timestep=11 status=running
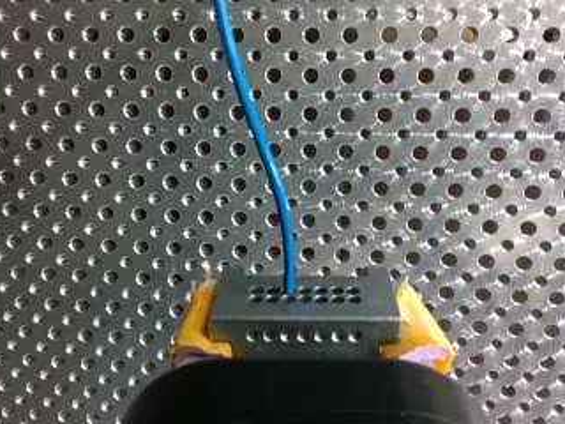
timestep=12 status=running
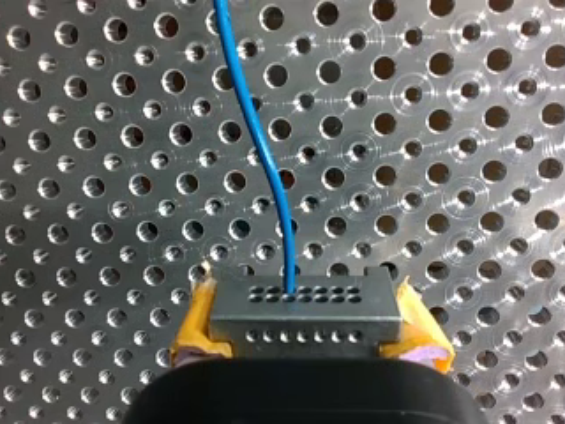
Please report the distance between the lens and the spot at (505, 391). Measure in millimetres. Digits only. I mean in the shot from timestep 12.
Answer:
224
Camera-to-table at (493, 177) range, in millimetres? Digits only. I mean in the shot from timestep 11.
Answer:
284
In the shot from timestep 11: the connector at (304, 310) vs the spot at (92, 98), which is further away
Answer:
spot at (92, 98)
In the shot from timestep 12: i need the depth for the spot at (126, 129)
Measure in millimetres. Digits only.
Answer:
217
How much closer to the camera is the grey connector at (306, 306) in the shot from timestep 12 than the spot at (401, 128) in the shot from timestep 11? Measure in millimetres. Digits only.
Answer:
164
